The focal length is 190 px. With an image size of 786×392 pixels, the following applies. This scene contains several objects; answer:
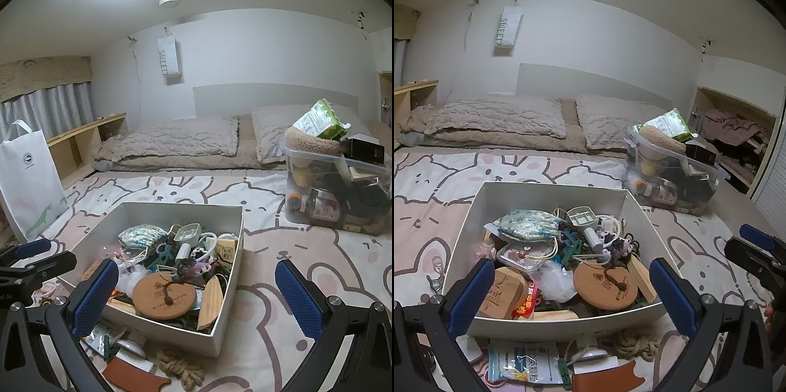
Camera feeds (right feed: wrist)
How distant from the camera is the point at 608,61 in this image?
1.00 m

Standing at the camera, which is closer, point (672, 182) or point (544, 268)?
point (544, 268)

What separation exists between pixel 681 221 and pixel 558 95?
40.23 inches

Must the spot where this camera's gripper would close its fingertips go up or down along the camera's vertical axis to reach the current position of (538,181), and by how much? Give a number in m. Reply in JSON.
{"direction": "up", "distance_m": 0.088}

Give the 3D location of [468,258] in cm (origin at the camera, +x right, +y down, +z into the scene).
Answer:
(-17.8, 9.1, 21.9)

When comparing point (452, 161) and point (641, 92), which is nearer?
point (452, 161)

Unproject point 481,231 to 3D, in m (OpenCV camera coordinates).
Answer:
(-0.197, 0.064, 0.292)

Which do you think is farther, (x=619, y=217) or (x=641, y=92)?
(x=641, y=92)

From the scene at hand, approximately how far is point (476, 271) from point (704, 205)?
0.73m

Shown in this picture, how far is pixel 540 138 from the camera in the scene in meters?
0.77

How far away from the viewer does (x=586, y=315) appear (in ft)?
0.75

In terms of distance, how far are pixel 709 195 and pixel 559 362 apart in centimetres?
67.8

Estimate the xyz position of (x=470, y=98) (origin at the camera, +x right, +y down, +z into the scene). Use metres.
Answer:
(-0.584, -0.508, 0.695)

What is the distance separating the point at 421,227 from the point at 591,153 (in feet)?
2.50

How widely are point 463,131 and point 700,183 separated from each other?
948 millimetres

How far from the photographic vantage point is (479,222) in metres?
0.29

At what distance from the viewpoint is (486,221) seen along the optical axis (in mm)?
325

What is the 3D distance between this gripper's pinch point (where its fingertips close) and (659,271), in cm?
6.4

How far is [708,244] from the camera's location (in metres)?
0.49

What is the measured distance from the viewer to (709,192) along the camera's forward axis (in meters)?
0.58

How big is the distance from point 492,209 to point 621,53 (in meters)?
1.26

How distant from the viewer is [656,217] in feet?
1.83

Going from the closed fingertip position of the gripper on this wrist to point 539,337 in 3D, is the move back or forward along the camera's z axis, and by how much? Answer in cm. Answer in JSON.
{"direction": "forward", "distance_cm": 4.7}

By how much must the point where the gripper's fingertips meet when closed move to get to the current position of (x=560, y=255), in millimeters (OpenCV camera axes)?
(-33, 56, 162)

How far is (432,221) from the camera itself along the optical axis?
0.32 metres

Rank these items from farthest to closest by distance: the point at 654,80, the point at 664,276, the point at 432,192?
1. the point at 654,80
2. the point at 432,192
3. the point at 664,276

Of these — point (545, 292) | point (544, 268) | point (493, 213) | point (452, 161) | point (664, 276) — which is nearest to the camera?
point (664, 276)
